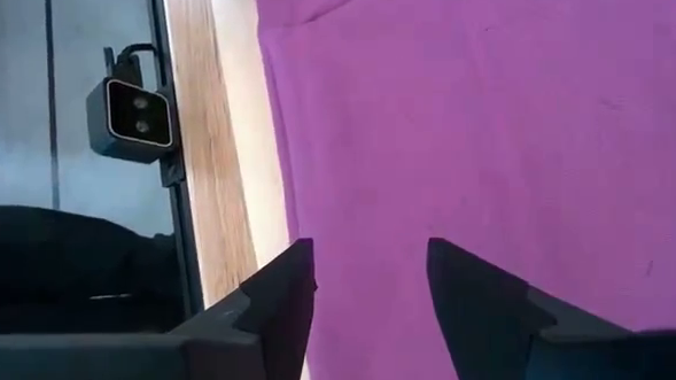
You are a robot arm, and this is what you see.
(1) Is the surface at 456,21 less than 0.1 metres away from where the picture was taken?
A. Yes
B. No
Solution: B. No
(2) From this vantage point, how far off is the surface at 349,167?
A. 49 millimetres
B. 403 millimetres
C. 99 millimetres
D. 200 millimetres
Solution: D. 200 millimetres
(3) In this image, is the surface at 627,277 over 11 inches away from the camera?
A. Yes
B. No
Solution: B. No
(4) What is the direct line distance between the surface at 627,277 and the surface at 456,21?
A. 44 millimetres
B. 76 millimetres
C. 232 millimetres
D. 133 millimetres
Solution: D. 133 millimetres
